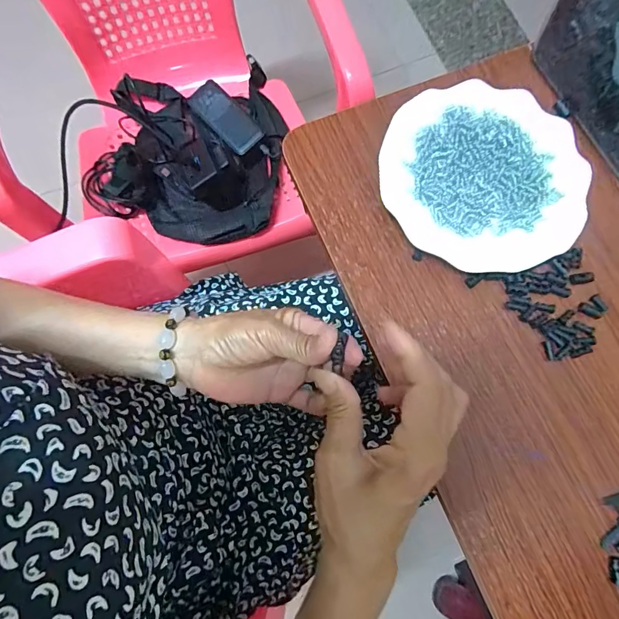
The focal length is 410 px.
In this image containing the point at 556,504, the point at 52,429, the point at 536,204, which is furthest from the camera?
the point at 536,204

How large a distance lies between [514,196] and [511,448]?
22.4 cm

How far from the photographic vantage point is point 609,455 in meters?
0.34

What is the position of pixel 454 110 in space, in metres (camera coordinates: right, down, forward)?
(0.137, -0.188, 0.392)

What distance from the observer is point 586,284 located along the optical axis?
14.66 inches

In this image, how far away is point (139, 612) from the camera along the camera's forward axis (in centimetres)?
22.0

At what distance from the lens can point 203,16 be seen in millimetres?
609

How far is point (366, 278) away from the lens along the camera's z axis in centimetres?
38.0

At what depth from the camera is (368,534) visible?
0.768 feet

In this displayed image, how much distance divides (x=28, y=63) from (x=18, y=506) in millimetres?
575

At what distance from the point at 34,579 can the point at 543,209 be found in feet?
1.45

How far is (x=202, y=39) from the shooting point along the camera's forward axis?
0.64 metres

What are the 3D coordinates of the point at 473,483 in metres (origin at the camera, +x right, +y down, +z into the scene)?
(0.136, 0.144, 0.343)

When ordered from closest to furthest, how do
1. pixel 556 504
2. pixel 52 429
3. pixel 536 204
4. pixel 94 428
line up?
pixel 52 429 < pixel 94 428 < pixel 556 504 < pixel 536 204

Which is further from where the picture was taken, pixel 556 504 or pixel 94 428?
pixel 556 504

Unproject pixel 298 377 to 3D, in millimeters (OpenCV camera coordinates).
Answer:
(-9, 53, 322)

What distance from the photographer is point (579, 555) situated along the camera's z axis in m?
0.32

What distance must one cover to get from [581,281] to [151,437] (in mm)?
401

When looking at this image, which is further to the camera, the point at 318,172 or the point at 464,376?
the point at 318,172

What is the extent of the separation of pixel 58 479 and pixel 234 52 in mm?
661

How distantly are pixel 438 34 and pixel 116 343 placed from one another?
115.2 centimetres

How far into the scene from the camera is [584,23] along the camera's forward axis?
364 mm
